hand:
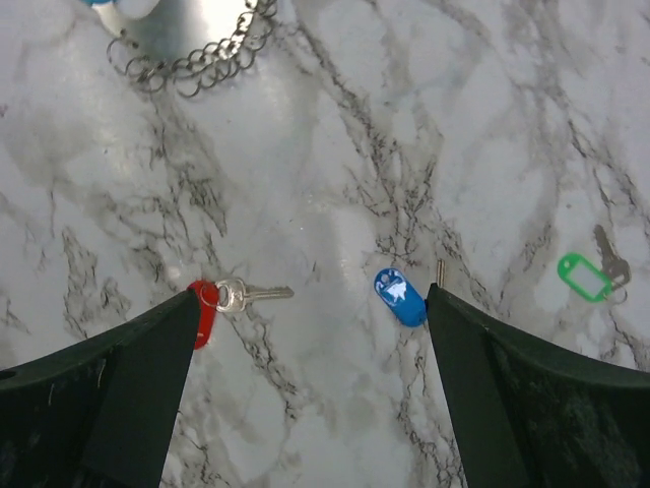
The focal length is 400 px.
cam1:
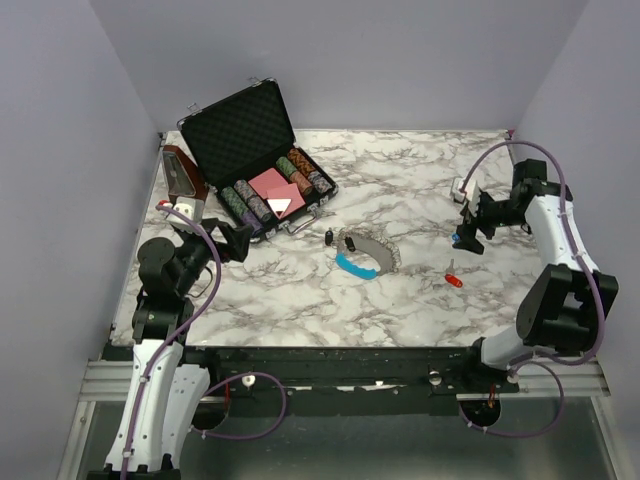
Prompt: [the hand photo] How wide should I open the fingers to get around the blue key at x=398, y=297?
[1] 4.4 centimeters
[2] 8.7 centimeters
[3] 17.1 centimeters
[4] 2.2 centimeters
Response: [4]

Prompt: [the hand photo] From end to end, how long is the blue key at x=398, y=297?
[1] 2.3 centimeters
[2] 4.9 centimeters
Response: [2]

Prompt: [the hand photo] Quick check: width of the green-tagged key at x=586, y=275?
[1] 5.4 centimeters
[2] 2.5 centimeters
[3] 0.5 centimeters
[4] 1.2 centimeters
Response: [2]

